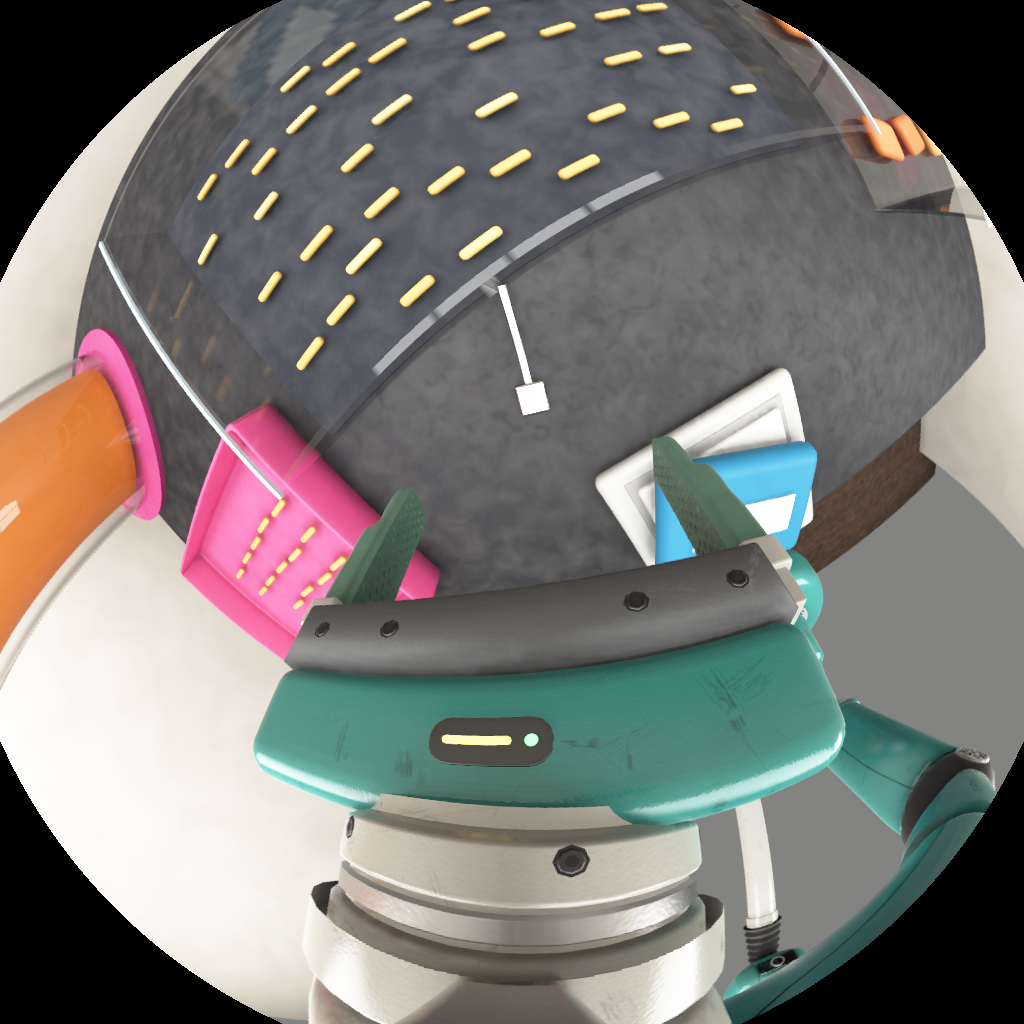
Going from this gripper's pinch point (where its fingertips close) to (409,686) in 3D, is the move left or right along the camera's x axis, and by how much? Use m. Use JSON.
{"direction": "left", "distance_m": 0.027}

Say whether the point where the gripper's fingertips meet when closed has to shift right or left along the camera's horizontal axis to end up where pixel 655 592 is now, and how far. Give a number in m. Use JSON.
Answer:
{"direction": "right", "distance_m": 0.017}

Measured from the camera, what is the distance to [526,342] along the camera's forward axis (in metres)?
0.35

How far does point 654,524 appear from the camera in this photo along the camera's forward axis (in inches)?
17.53

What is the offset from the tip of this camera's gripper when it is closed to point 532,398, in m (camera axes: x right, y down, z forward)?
(0.015, -0.118, 0.227)

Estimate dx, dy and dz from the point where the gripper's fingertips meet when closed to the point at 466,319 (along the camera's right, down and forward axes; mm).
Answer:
(-60, -202, 184)

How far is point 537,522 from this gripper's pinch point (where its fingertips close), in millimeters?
340

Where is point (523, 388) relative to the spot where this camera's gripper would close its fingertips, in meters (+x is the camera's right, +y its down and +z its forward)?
(0.004, -0.128, 0.221)

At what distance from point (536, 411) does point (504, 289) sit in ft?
0.49

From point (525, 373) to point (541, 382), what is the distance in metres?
0.02

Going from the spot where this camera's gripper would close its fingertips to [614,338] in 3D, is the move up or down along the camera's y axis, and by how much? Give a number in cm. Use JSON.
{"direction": "up", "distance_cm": 18.3}

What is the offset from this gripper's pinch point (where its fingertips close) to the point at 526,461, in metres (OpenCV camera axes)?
(0.010, -0.051, 0.284)

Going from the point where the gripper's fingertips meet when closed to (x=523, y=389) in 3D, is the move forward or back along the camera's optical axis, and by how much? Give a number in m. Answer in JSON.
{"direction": "forward", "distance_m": 0.222}

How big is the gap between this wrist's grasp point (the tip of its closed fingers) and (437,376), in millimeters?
285

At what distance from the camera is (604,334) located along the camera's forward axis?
337 millimetres

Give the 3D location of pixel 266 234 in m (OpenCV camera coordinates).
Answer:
(-0.316, -0.357, 0.245)

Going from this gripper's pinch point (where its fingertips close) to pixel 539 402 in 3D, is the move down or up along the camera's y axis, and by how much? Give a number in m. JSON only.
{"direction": "up", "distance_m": 0.114}

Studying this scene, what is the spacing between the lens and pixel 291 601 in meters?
0.64

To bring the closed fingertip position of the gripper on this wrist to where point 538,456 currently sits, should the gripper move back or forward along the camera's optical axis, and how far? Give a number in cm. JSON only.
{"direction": "forward", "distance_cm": 27.9}
